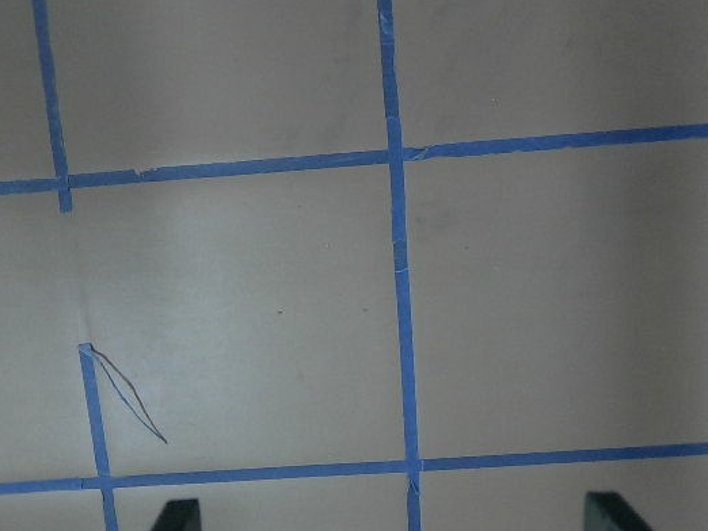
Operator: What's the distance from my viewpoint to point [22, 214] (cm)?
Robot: Close to 46.9 cm.
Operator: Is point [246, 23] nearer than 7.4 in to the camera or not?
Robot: No.
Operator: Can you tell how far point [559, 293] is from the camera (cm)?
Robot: Depth: 47.2 cm.
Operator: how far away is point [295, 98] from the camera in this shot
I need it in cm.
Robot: Roughly 45.4 cm.
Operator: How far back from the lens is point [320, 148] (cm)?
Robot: It's roughly 45.9 cm from the lens.
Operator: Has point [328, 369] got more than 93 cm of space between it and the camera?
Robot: No.
